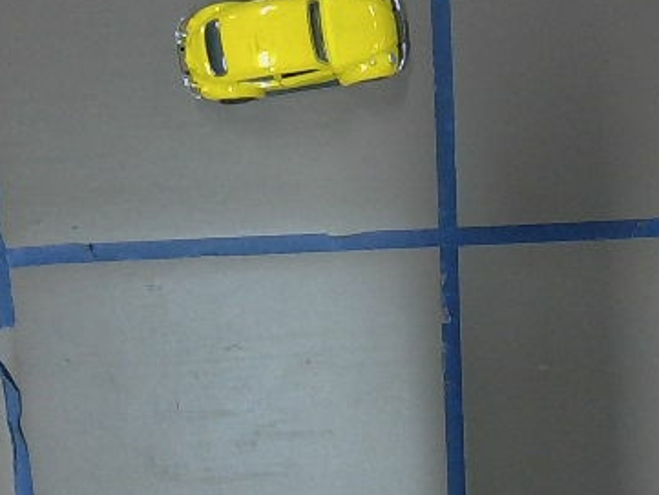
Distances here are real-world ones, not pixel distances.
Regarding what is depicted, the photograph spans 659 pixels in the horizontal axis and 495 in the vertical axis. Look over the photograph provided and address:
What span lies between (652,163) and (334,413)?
218 mm

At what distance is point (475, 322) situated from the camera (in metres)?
0.454

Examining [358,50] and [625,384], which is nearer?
[358,50]

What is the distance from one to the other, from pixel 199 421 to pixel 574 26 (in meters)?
0.291

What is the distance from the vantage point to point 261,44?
41.5cm

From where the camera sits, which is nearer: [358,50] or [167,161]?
[358,50]

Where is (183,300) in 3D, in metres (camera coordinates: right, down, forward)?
(-0.078, 0.029, 0.467)

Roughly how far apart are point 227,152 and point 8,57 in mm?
121

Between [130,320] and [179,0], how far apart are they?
170 mm

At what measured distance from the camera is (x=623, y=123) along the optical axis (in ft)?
1.430

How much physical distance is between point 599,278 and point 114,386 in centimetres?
27.2

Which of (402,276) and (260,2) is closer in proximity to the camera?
(260,2)

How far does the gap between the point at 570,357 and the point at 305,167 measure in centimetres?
17.6

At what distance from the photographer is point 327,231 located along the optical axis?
45.6cm

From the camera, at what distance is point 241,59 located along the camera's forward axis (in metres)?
0.418

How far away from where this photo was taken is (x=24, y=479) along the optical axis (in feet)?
1.594

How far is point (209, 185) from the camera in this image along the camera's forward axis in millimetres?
460

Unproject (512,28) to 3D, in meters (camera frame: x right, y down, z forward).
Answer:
(0.094, -0.113, 0.437)

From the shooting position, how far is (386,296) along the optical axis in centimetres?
45.7

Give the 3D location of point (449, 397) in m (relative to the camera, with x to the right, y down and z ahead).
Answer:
(0.066, 0.083, 0.459)

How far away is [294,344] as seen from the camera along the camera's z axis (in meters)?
0.464
